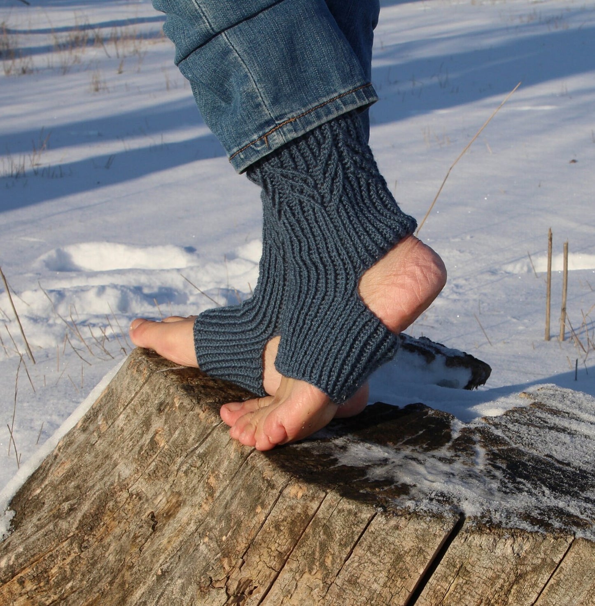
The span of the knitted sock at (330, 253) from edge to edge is 10.6 centimeters.
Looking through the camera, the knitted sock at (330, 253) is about 85.8 centimeters away.
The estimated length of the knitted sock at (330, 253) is 22.9 centimeters.
